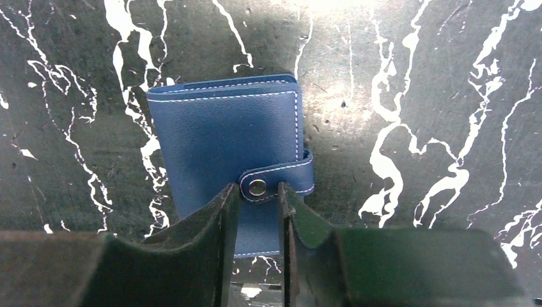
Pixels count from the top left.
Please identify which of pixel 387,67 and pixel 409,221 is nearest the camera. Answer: pixel 387,67
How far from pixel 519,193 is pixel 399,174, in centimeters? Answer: 8.2 centimetres
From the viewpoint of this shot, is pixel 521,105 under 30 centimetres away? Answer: yes
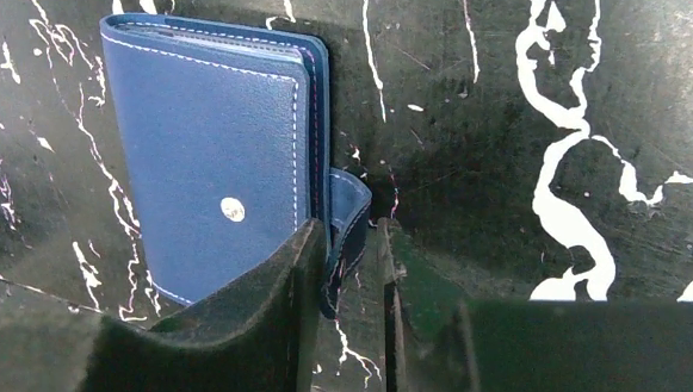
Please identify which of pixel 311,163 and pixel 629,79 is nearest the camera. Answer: pixel 629,79
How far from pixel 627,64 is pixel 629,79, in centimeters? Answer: 0.4 centimetres
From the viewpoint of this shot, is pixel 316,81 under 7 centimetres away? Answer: no
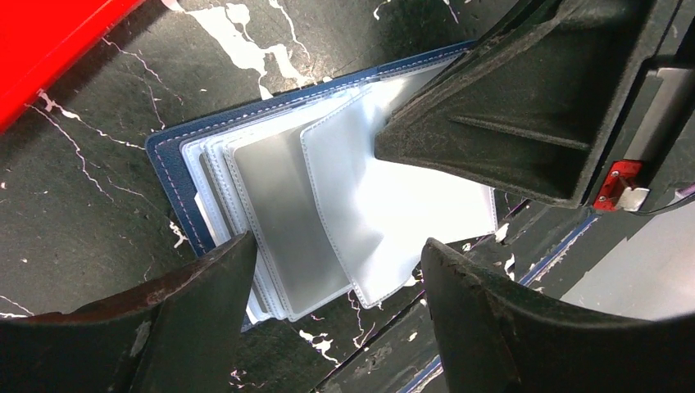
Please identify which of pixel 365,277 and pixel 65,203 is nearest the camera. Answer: pixel 65,203
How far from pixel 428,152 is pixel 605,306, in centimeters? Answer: 33.4 centimetres
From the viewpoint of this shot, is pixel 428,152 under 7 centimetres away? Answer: no
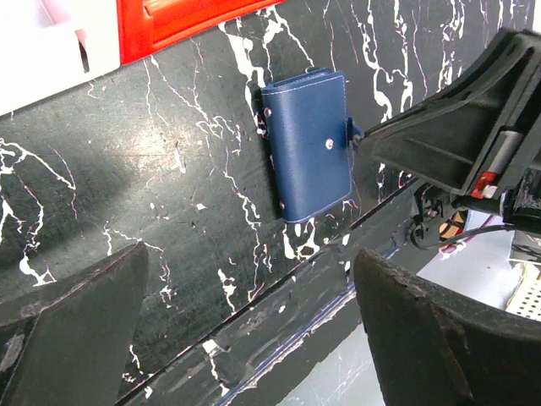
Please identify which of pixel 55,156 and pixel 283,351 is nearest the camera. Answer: pixel 55,156
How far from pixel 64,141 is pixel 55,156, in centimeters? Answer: 0.9 centimetres
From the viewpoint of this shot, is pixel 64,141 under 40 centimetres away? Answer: yes
